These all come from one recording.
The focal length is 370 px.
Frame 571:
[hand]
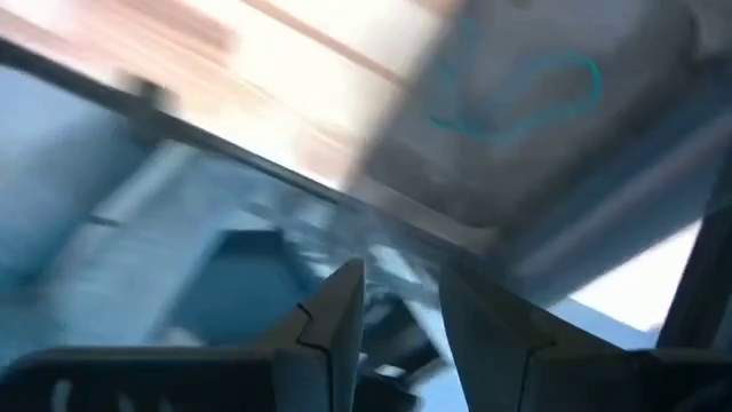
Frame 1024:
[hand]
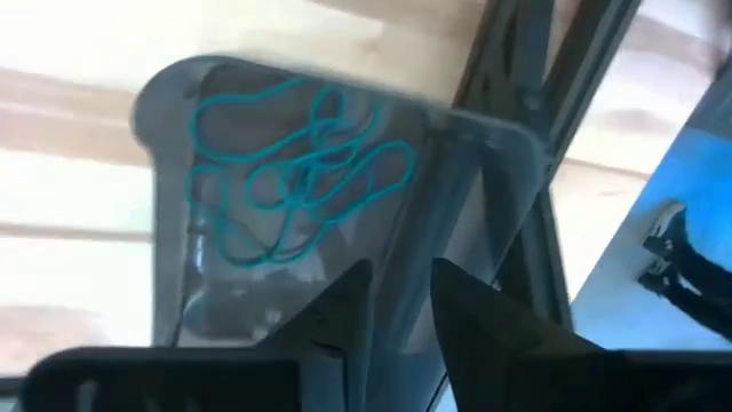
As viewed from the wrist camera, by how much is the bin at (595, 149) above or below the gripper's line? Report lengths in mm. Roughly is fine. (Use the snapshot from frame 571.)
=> Up 8 mm.
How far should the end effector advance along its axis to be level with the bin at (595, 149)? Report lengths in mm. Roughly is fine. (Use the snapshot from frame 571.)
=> About 136 mm.
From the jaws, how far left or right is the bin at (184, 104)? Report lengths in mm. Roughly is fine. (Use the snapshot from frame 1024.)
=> Left 96 mm.
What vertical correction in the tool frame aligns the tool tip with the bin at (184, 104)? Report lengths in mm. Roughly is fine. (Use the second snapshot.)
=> Up 40 mm.
